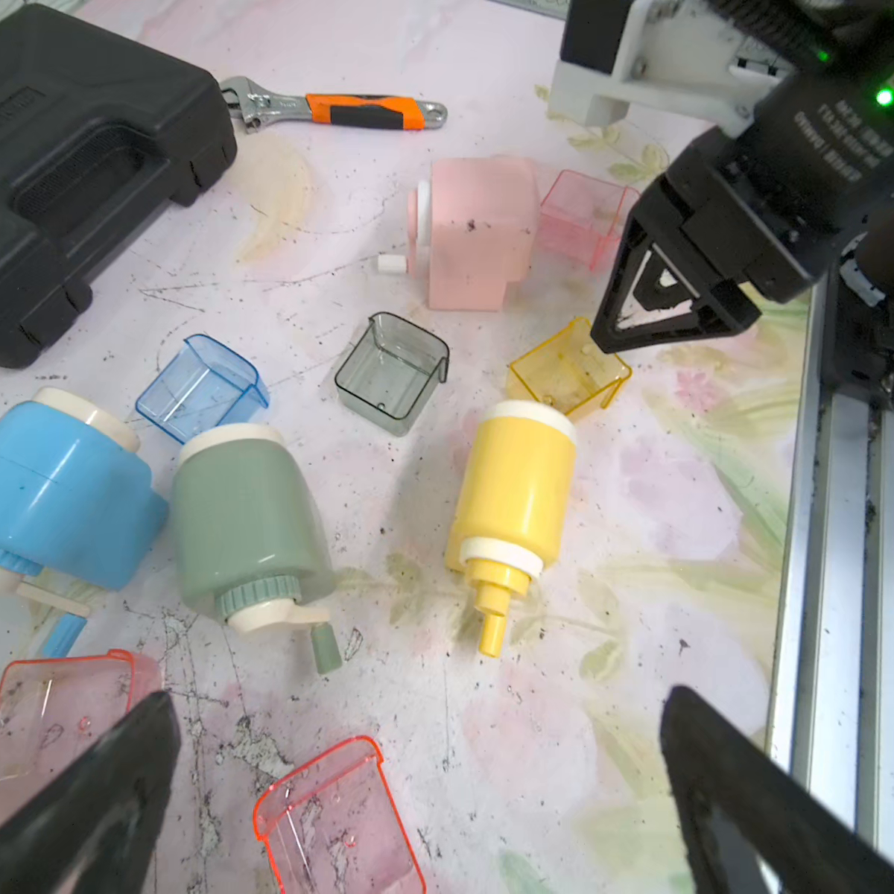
How far should you strafe to line up with the blue pencil sharpener @ <50, 498>, in cm? Round it.
Answer:
15 to the left
How far is the blue pencil sharpener @ <50, 498> beyond where the jaws currently end, along the gripper axis, in cm? Round it.
Answer:
11
